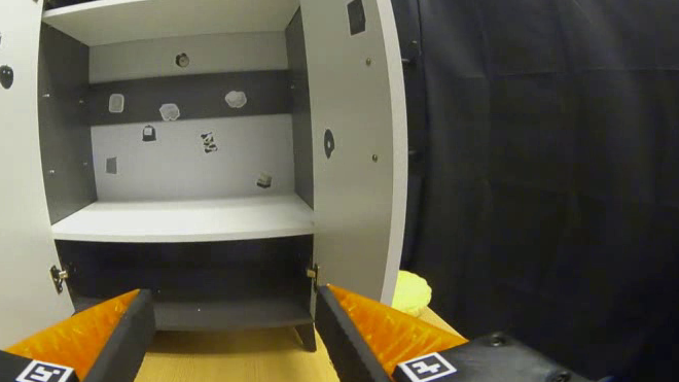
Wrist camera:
**Question:** Identify whichever of the spot at pixel (369, 170) and the spot at pixel (310, 30) lies farther from the camera. Reply in plain English.
**Answer:** The spot at pixel (310, 30) sits farther back.

**Question:** From the camera's viewpoint, is the spot at pixel (353, 93) closer in than the spot at pixel (234, 208)? Yes or no?
**Answer:** Yes.

**Question:** what's the gap in depth from the spot at pixel (43, 128) to the spot at pixel (166, 344)
Reply in plain English.
**Answer:** By about 20.4 centimeters.

